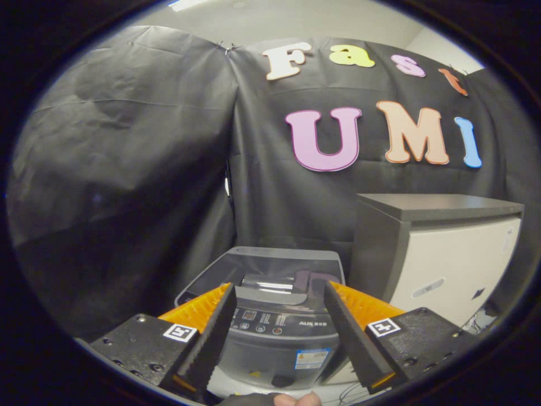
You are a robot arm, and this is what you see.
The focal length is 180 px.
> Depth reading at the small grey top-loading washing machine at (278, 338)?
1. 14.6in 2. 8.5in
2. 8.5in
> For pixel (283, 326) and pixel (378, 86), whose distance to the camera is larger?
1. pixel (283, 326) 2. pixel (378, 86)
2. pixel (378, 86)
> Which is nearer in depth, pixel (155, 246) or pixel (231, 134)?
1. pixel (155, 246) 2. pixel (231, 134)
1. pixel (155, 246)
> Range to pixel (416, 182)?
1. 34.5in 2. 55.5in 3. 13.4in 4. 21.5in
4. 21.5in
